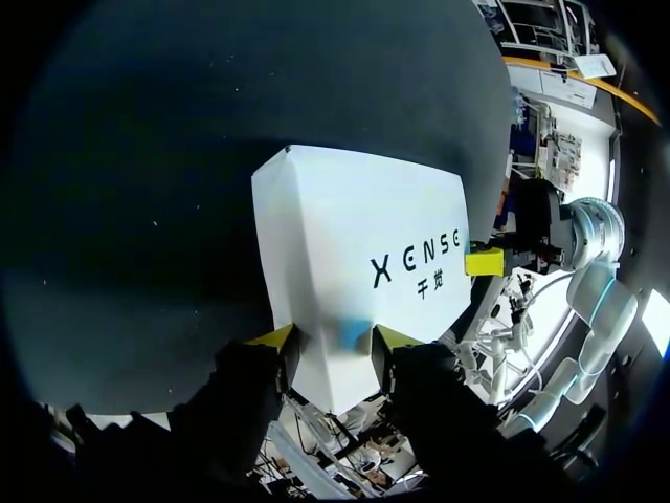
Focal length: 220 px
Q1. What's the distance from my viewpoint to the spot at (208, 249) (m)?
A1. 0.116

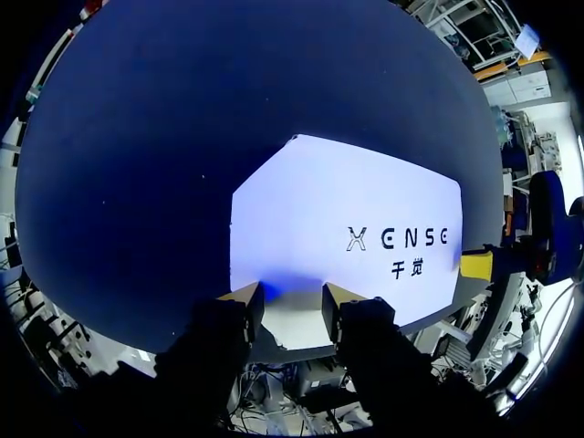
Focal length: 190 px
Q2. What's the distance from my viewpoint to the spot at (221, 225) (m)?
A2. 0.140

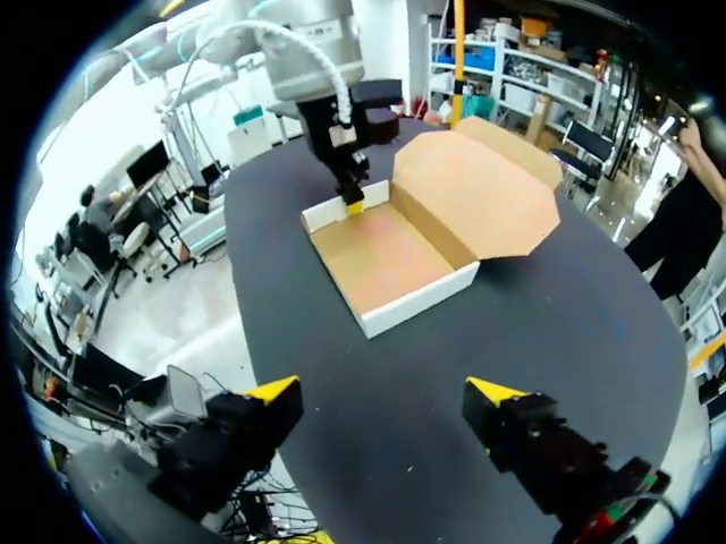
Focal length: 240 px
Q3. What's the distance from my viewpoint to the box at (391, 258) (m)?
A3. 0.304

